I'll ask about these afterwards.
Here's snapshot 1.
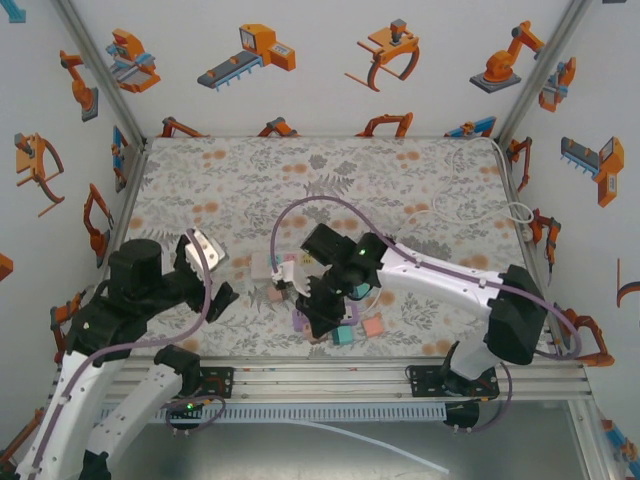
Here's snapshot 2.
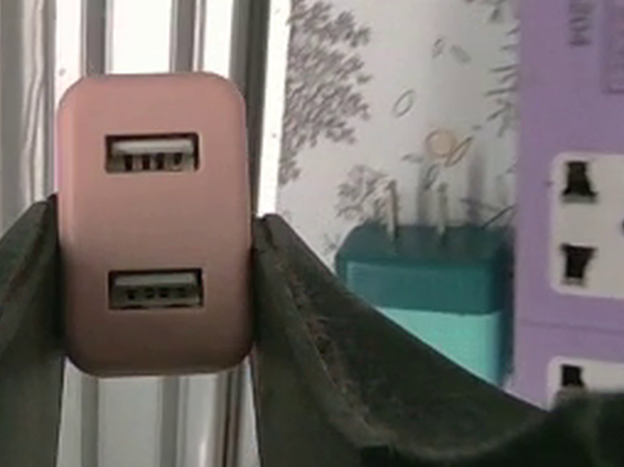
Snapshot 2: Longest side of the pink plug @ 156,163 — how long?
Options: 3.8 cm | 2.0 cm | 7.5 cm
3.8 cm
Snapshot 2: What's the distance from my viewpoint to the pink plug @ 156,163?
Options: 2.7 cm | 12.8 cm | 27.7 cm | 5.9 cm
12.8 cm
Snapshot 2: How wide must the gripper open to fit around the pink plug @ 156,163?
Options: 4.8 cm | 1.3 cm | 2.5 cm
2.5 cm
